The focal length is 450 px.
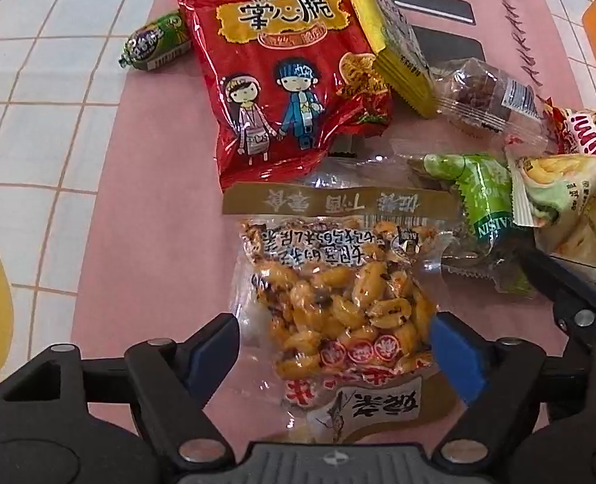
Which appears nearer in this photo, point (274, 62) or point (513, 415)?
point (513, 415)

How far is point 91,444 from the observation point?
0.060 meters

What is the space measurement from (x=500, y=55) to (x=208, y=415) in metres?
0.278

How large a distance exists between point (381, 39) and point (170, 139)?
0.363 feet

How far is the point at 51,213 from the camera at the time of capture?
190 mm

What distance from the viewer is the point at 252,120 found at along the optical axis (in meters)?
0.180

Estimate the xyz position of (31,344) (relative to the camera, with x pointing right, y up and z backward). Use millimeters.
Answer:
(-120, -47, -171)

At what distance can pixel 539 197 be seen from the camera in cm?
15.9

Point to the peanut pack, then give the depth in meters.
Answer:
[340,301], 0.154 meters

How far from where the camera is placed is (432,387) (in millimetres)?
167

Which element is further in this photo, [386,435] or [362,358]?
[386,435]

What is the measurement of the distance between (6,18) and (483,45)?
0.324 meters

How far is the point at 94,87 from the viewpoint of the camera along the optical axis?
0.699ft

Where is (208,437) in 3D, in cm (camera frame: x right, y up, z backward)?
(-1.5, -3.2, -6.7)

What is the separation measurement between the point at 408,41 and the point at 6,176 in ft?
0.721

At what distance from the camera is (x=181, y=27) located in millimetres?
208

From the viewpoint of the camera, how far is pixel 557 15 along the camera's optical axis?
294mm

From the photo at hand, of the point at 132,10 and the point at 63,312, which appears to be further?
the point at 132,10
